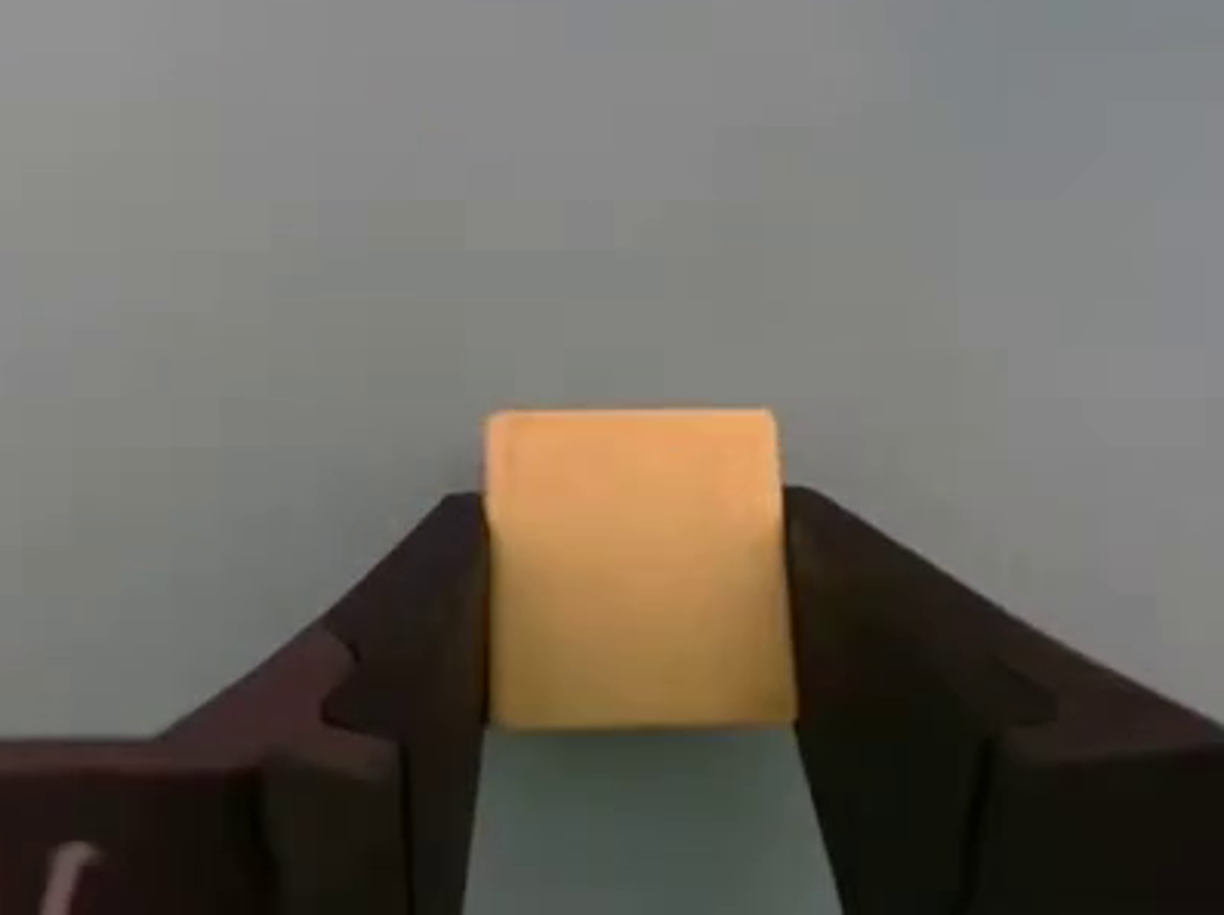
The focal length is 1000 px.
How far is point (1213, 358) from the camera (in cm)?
13.1
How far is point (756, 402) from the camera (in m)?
0.128
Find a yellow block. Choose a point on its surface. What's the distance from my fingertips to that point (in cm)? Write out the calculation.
Where the fingertips would meet: at (615, 535), depth ~ 10.9 cm
Yellow block: at (636, 568), depth ~ 9.7 cm
Forward = object depth - fingertip depth = 9.7 - 10.9 = -1.2 cm
Right of the fingertips ~ 0.1 cm
Down from the fingertips ~ 0.1 cm
Straight-line distance = sqrt(forward**2 + right**2 + down**2) = sqrt((-1.2)**2 + 0.1**2 + 0.1**2) = 1.2 cm
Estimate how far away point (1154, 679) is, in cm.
11.9
